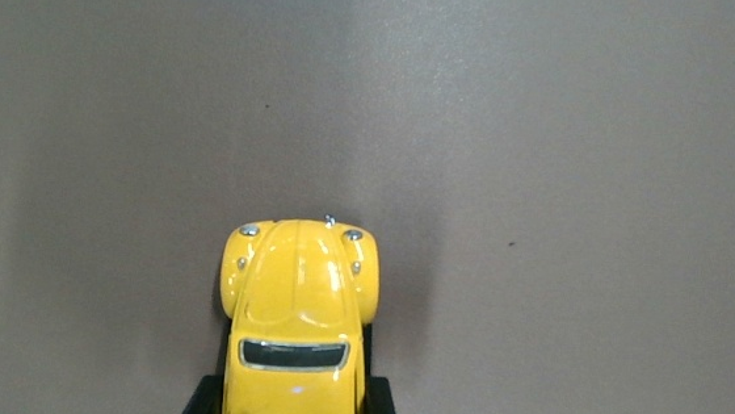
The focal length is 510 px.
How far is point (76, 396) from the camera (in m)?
0.161
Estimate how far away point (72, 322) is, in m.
0.162
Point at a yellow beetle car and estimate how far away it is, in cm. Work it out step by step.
Position in the image: (297, 277)
Opposite edges: (226, 374), (365, 377)
Size in pixels = sqrt((365 - 226)^2 + (377 - 374)^2) = 139 px
Actual size ≈ 3.6 cm
Depth = focal length * actual size / size in pixels = 510 * 3.6 / 139 = 13.2 cm
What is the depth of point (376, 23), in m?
0.176
